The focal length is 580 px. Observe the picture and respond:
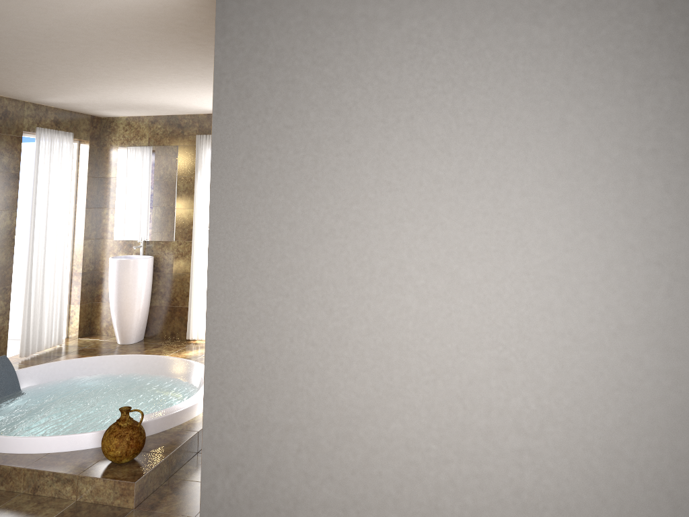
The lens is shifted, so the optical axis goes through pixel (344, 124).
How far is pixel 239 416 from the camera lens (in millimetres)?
2224

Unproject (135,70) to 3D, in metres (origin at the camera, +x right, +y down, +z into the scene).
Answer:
(-1.57, -0.41, 4.37)

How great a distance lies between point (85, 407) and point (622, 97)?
4.06m

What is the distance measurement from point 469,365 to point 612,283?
1.87 feet

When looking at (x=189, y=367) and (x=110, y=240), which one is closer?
(x=189, y=367)

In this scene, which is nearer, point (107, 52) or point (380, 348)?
point (380, 348)

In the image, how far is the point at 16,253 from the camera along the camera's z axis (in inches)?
260

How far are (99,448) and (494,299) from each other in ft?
8.62

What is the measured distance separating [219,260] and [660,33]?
6.06 feet

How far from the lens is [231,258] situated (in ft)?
7.57

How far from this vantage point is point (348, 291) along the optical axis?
7.16 feet

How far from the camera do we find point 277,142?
7.62 feet

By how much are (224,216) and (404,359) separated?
882 mm

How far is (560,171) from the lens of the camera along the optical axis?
2059 mm

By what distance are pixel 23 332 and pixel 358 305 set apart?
15.9 feet

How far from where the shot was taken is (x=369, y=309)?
2158 millimetres

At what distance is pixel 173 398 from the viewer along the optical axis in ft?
14.1

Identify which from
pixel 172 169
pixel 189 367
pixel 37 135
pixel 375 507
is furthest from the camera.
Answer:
pixel 172 169

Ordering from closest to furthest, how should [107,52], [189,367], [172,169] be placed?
[107,52]
[189,367]
[172,169]

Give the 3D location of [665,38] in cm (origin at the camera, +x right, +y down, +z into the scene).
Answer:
(112, -30, 203)

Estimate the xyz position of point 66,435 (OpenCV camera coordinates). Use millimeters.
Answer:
(-1577, 1768, 3305)

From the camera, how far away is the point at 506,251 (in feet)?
6.79
